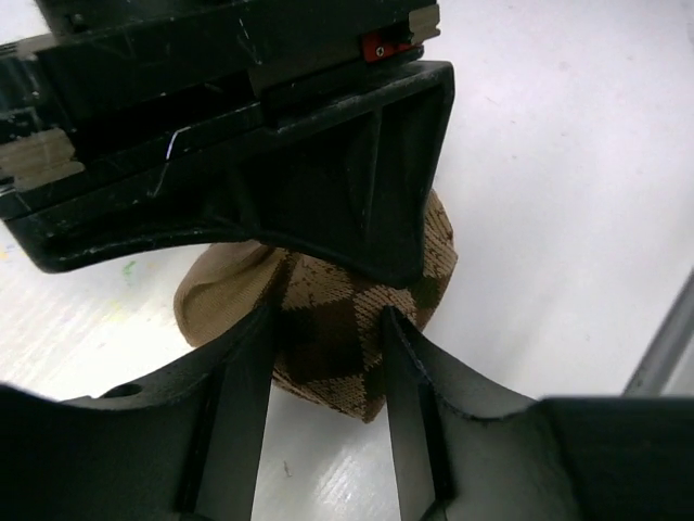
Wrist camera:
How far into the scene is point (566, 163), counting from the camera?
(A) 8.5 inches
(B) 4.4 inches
A

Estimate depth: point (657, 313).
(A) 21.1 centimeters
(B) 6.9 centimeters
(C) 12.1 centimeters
A

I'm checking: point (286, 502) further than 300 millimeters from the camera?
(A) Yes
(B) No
B

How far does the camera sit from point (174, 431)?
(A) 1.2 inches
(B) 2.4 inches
B

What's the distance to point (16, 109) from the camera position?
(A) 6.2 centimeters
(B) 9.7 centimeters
A

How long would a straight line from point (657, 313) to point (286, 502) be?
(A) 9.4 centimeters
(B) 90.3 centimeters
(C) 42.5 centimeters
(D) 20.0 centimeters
D

